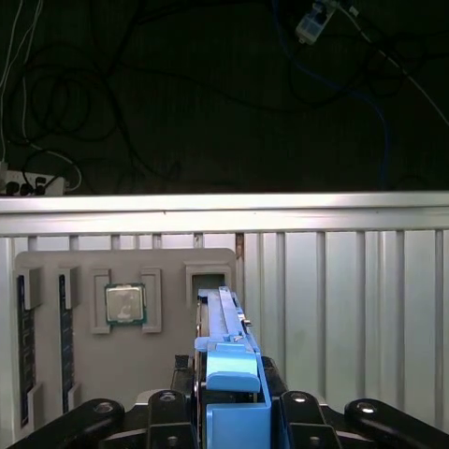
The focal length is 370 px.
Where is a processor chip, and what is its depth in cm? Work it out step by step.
Position in the image: (124, 298)
Edges: (125, 284), (125, 324)
Size in pixels = 324 - 284 = 40 px
Physical size ~ 3.6 cm
Depth = focal length * physical size / size in pixels = 370 * 3.6 / 40 = 33.3 cm
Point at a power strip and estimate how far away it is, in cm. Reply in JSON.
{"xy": [8, 182], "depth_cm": 116.9}
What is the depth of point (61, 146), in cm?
118.2
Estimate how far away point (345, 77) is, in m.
1.202
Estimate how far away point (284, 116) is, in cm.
120.1
